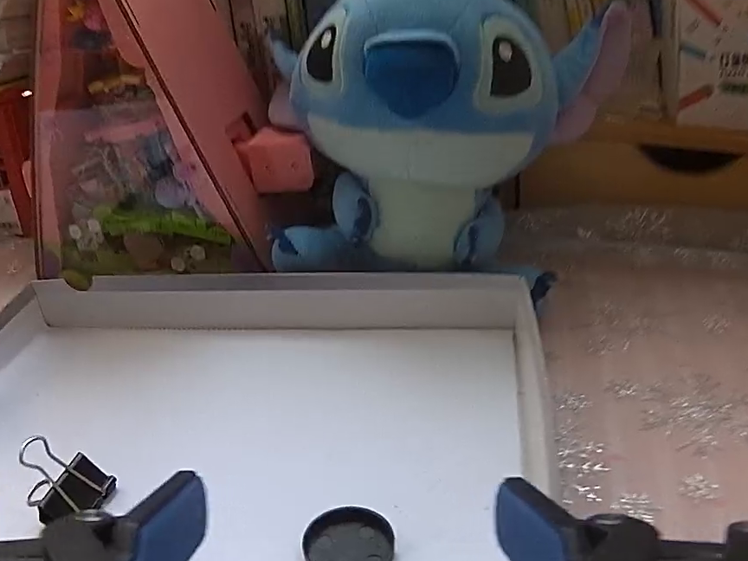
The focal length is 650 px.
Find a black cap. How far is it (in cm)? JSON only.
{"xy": [348, 547], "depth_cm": 22.9}
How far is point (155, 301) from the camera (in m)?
0.371
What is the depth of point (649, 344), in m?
0.322
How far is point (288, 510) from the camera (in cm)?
25.0
